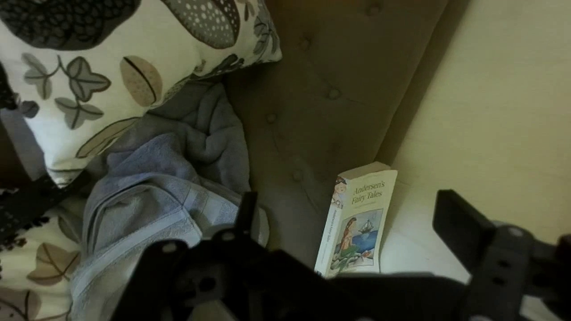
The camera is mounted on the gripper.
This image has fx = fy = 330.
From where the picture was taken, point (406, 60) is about 553 millimeters away.
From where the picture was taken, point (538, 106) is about 489 millimeters away.
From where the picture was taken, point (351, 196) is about 491 millimeters away.
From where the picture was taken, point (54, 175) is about 359 millimeters away.
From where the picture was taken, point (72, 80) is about 321 millimeters away.
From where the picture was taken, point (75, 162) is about 356 millimeters away.
